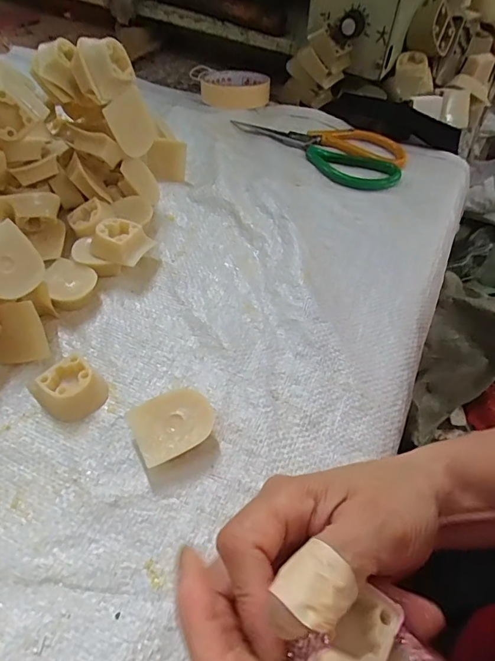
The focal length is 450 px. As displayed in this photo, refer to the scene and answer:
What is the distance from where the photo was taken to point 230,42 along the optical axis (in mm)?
584

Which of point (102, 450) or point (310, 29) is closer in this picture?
point (102, 450)

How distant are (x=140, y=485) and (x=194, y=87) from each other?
52.0cm

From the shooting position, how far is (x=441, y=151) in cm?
50.4

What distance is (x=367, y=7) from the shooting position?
0.49 meters

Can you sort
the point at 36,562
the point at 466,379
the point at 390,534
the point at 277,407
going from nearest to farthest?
1. the point at 390,534
2. the point at 36,562
3. the point at 277,407
4. the point at 466,379

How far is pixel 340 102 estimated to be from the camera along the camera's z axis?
1.737 feet

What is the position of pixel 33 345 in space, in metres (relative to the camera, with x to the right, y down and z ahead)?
(-0.142, 0.010, 0.297)

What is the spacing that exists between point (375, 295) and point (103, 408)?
22.5cm

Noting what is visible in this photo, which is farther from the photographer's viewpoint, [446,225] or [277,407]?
[446,225]

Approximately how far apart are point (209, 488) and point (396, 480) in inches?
4.33

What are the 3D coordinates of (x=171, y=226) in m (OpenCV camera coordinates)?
(-0.068, -0.093, 0.400)

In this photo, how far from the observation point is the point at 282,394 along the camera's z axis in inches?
11.71

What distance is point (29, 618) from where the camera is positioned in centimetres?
21.2

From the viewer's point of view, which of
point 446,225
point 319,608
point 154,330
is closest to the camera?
point 319,608

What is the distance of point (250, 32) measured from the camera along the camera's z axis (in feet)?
1.85

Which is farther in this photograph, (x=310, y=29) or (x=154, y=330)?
(x=310, y=29)

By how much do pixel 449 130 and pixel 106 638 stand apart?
565 millimetres

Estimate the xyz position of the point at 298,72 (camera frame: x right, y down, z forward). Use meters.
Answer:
(0.059, -0.300, 0.519)

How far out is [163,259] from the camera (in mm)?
371

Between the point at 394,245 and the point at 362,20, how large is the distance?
273mm

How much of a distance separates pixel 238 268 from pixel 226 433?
14.7 centimetres

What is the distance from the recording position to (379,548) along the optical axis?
0.16 metres
